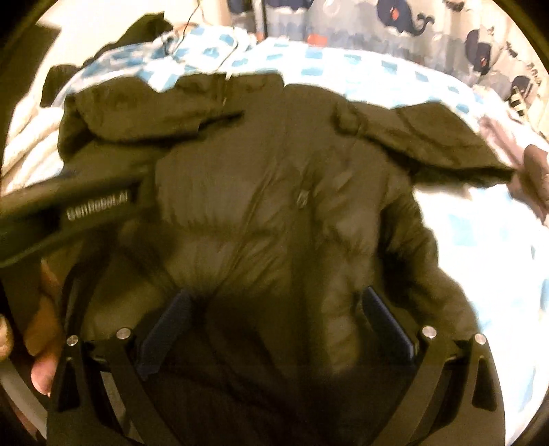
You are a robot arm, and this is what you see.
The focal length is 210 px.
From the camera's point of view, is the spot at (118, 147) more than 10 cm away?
Yes
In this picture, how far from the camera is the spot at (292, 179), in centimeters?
17.0 cm
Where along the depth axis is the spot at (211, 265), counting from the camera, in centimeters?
13.2 cm
